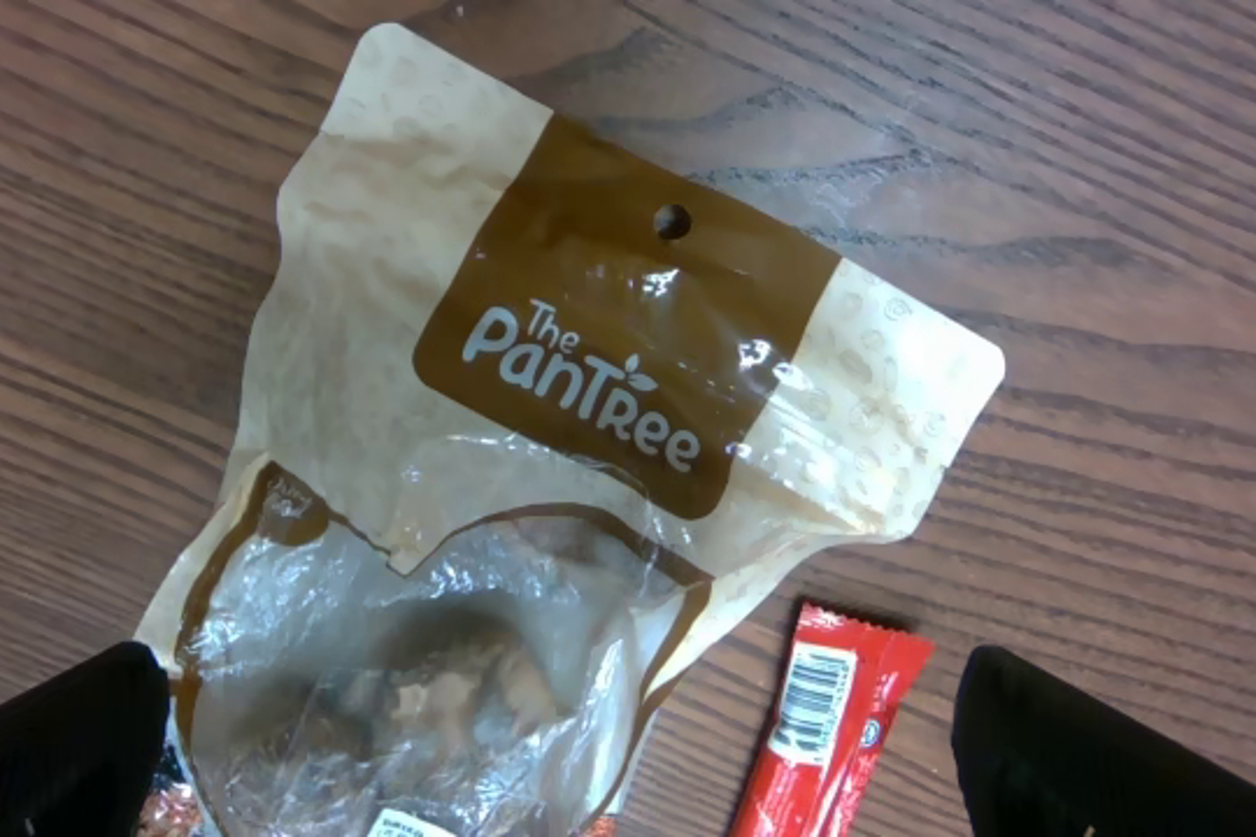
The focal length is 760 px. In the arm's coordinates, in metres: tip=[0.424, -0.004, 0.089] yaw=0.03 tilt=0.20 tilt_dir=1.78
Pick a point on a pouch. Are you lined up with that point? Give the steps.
Pouch: pixel (596, 396)
Where the gripper would land: (557, 499)
Offset right in the image ≈ 0.008 m
Offset up in the image ≈ 0.022 m
Image right, in the arm's axes = (cos(yaw), sin(yaw)) = (cos(0.03), sin(0.03)) = (1.000, 0.030)
Image up, in the arm's axes = (-sin(yaw), cos(yaw)) = (-0.030, 1.000)
Move = offset right × image right + offset up × image up = 0.008 × (1.000, 0.030) + 0.022 × (-0.030, 1.000) = (0.007, 0.022) m
Target = tip + move = (0.424, -0.004) + (0.007, 0.022) = (0.431, 0.018) m
Distance to move = √(0.007² + 0.022²) = 0.023 m
Lined up (within 0.02 m)? 0.023 ≥ 0.02, so no
